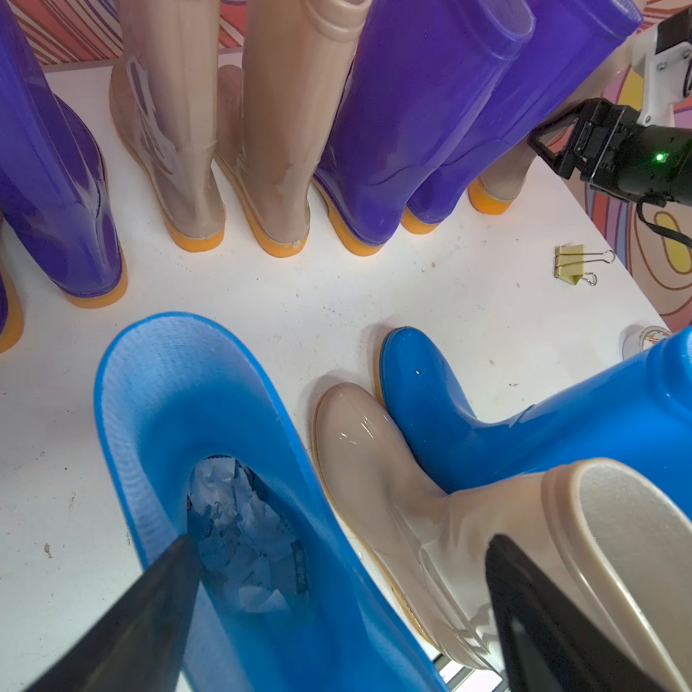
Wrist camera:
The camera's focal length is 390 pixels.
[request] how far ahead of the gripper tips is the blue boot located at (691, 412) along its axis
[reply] 76mm
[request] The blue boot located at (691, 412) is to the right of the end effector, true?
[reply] yep
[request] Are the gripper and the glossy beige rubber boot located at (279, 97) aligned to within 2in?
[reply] nope
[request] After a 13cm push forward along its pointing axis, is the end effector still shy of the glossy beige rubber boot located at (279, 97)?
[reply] yep
